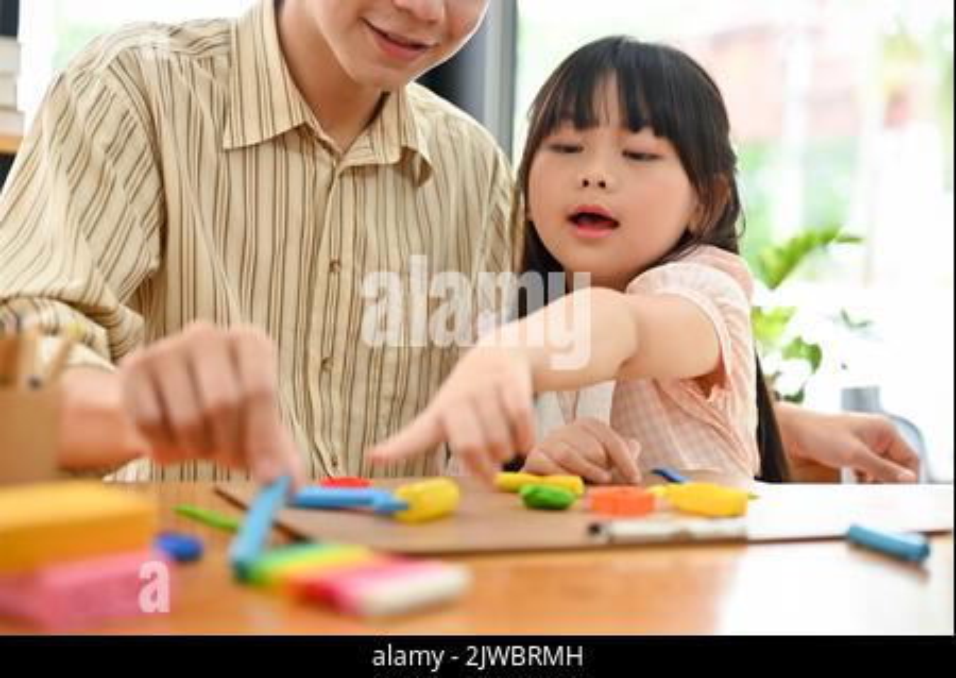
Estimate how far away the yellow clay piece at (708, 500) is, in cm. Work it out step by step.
Edges: (667, 495), (748, 504)
Real size ≈ 5.7 cm
Size in the image = sqrt((748 - 667)^2 + (504 - 495)^2) = 81 px
Focal length ≈ 1320 px
Depth = focal length * real size / size in the image = 1320 * 5.7 / 81 = 92.9 cm
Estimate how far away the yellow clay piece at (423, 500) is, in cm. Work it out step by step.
Edges: (395, 513), (460, 501)
Real size ≈ 4.3 cm
Size in the image = sqrt((460 - 395)^2 + (513 - 501)^2) = 66 px
Depth = focal length * real size / size in the image = 1320 * 4.3 / 66 = 86.0 cm
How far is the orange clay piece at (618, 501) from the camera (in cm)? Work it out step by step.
Edges: (586, 501), (657, 501)
Real size ≈ 4.8 cm
Size in the image = 657 - 586 = 71 px
Depth = focal length * real size / size in the image = 1320 * 4.8 / 71 = 89.2 cm
